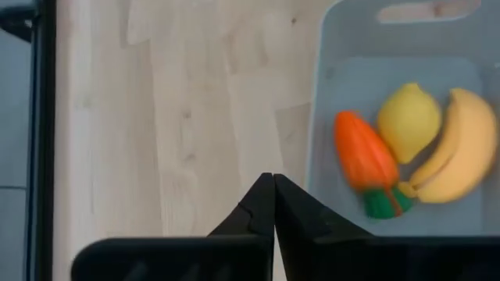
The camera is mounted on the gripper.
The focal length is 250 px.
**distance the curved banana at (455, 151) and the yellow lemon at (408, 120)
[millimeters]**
Estimated: 39 mm.

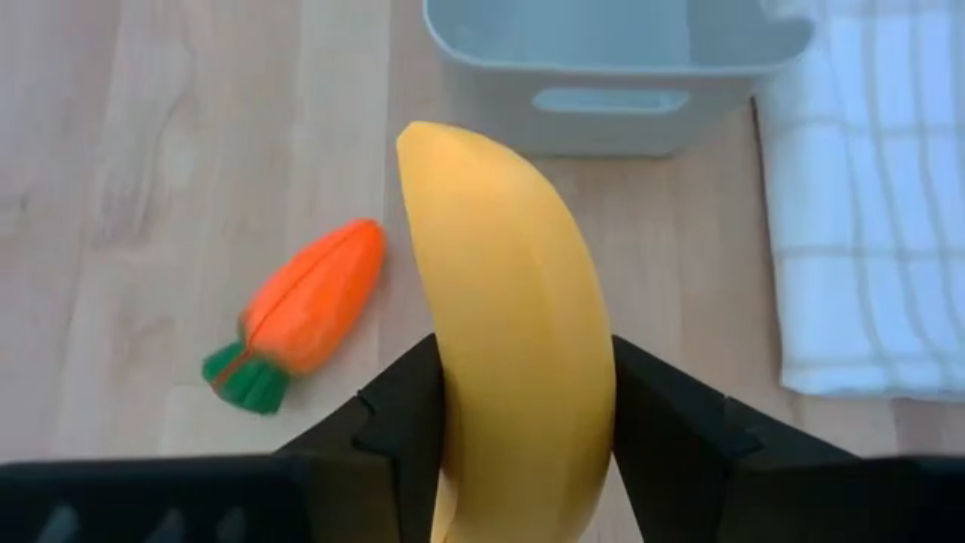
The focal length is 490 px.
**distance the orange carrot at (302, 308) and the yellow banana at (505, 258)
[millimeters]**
Estimated: 135 mm.

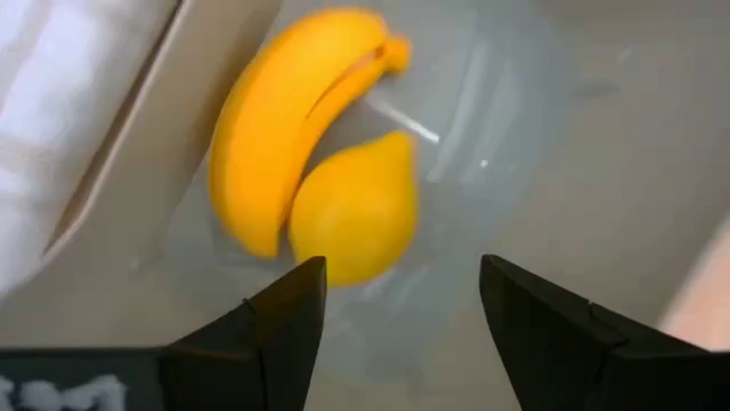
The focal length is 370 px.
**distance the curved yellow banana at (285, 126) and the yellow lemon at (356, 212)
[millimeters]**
Estimated: 34 mm.

